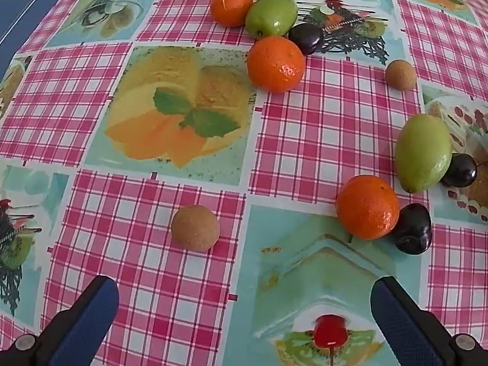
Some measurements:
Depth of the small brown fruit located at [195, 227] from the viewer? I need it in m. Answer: 0.16
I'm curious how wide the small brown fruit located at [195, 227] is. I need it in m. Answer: 0.03
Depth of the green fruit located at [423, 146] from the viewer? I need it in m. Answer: 0.15
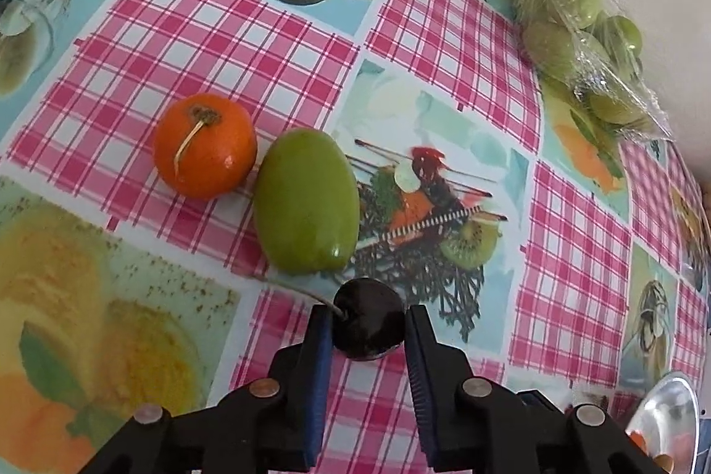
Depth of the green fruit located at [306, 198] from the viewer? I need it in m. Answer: 0.12
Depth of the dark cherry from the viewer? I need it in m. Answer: 0.11
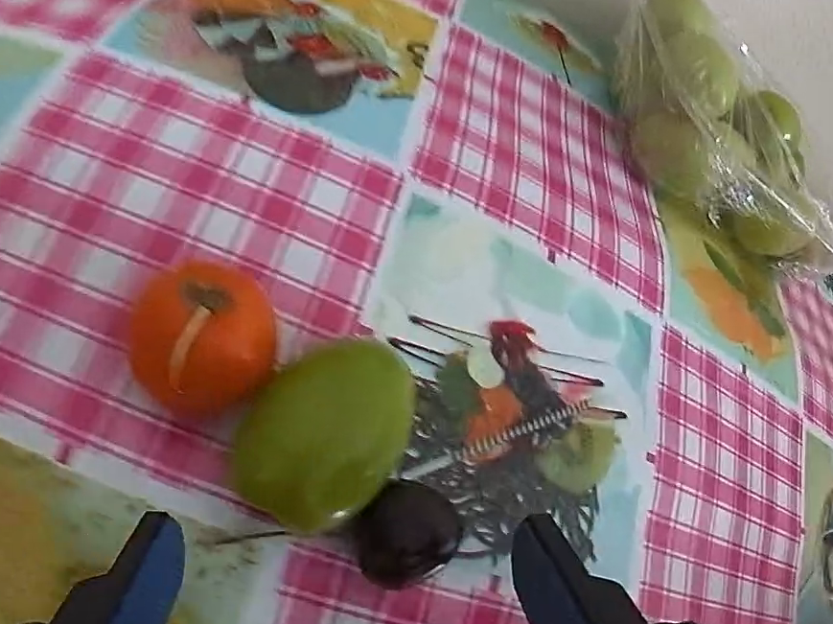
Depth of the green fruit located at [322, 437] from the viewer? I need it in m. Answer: 0.13
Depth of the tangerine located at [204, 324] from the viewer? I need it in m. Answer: 0.13
